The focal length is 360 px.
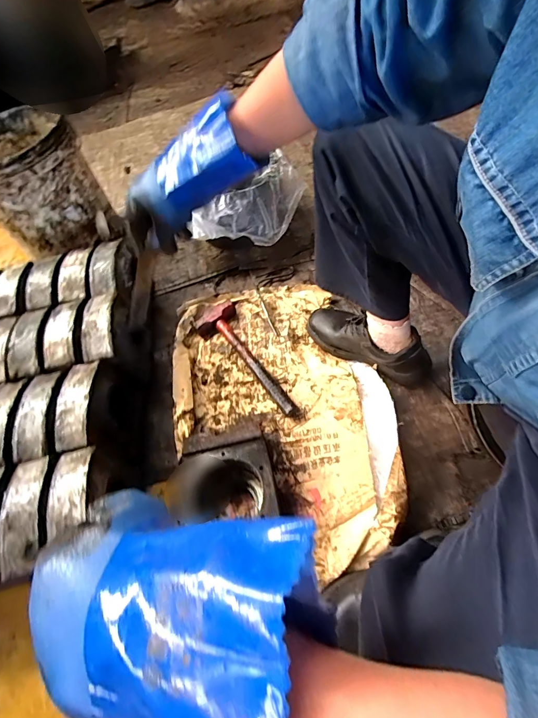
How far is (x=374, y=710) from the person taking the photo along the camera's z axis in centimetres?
15.5

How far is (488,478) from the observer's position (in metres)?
0.641

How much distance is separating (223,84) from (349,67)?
1.208 metres

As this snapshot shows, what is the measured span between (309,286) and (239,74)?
3.146 feet

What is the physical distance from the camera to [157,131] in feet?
3.742

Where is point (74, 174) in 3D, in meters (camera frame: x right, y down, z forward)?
(-0.458, -0.440, 0.781)

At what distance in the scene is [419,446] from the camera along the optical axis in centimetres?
67.1

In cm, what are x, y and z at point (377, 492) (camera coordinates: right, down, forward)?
(17.7, 20.8, 62.0)

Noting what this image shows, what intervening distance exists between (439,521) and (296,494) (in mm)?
235

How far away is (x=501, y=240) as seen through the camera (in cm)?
21.7

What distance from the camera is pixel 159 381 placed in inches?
31.49

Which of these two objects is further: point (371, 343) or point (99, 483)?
point (371, 343)

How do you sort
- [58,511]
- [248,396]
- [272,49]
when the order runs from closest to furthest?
[58,511], [248,396], [272,49]

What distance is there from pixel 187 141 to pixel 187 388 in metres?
0.490

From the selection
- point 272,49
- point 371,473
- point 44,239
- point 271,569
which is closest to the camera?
point 271,569

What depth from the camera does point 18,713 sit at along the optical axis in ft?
1.908

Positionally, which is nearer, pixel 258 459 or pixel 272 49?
pixel 258 459

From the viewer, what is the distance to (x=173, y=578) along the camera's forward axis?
18.4 centimetres

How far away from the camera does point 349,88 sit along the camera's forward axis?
28.7 cm

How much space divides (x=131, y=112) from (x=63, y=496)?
51.24 inches

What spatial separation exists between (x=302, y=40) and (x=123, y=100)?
51.49 inches

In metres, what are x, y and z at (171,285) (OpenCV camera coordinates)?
(-0.254, -0.200, 0.901)
